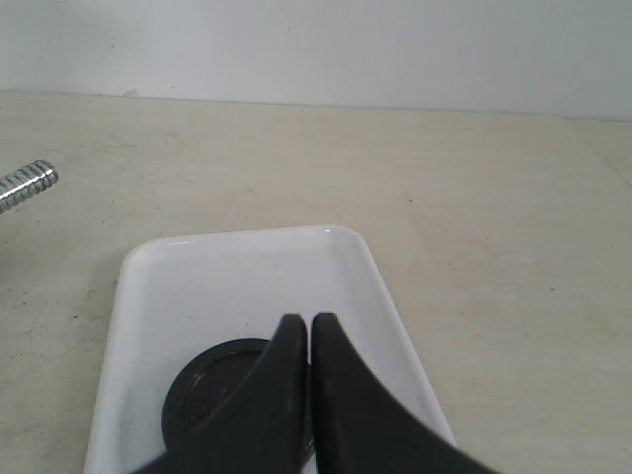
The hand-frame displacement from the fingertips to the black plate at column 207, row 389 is 6 centimetres left, 13 centimetres down and 13 centimetres forward.
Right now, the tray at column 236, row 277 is 27 centimetres from the gripper tips.
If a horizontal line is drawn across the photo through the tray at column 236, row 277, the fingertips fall below it.
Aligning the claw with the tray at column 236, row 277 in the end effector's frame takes 6 centimetres left and 11 centimetres down.
